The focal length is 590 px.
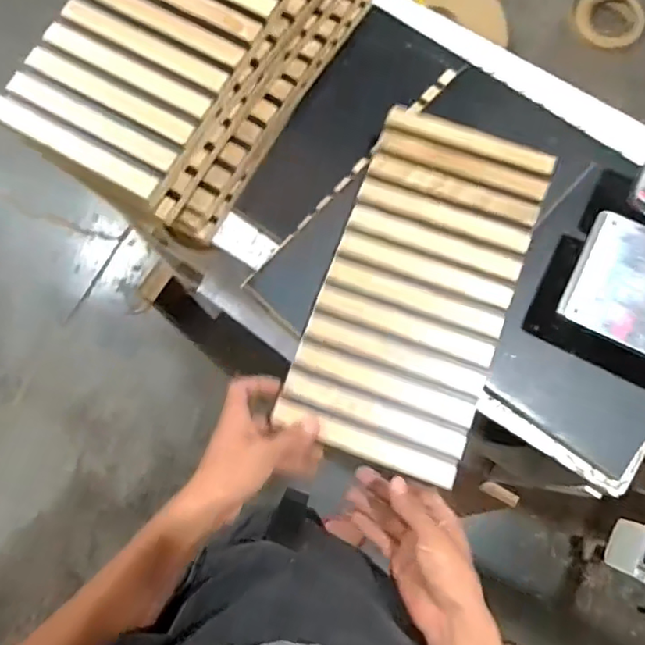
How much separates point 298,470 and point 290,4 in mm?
475

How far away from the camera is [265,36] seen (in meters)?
0.591

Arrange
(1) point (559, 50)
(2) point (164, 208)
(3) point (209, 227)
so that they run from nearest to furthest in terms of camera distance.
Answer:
(2) point (164, 208), (3) point (209, 227), (1) point (559, 50)

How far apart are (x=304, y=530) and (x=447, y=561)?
152 mm

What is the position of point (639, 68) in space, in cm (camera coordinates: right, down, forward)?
(90.4, -72.4, 166.9)

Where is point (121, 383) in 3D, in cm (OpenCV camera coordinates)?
(-52.1, 15.9, 151.7)

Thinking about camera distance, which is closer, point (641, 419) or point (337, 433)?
point (337, 433)

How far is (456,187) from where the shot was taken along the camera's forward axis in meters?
0.624

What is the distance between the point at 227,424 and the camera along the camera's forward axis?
544 mm

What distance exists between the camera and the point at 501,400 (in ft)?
2.109

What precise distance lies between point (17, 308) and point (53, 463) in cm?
45.0

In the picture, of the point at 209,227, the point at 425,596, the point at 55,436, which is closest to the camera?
the point at 425,596

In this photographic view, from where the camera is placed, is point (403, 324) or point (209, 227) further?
point (209, 227)

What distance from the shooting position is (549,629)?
4.344 ft

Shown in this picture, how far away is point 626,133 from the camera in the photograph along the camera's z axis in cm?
70.6

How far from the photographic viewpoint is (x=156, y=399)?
1508 millimetres

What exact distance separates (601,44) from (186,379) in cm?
149.7

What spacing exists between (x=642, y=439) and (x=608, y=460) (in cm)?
4.2

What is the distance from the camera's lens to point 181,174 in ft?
1.918

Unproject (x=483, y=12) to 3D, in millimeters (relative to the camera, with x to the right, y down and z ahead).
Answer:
(438, -843, 1590)

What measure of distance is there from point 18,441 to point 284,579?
125.1 cm

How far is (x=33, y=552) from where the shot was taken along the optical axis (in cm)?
140.8

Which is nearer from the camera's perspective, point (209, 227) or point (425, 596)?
point (425, 596)
